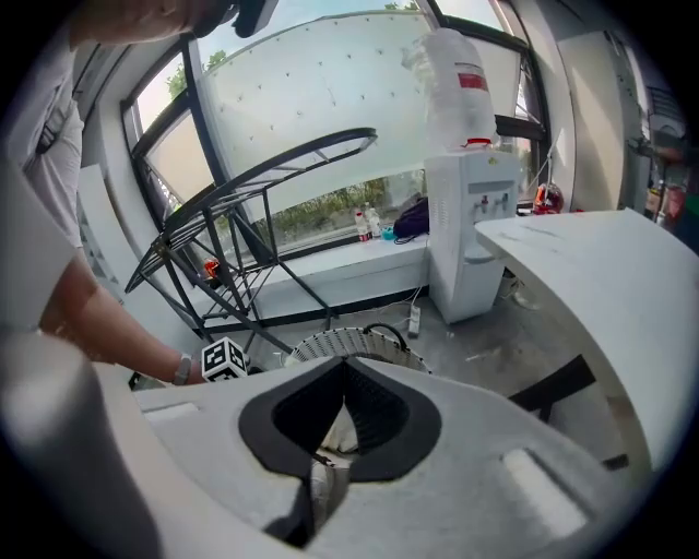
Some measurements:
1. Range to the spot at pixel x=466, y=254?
It's about 59.0 cm away.
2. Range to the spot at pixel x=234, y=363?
It's about 25.9 cm away.
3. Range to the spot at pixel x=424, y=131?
It's about 79.9 cm away.
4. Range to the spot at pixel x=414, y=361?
It's about 41.9 cm away.
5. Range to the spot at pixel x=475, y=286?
It's about 68.5 cm away.
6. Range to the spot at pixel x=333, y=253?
It's about 111.4 cm away.
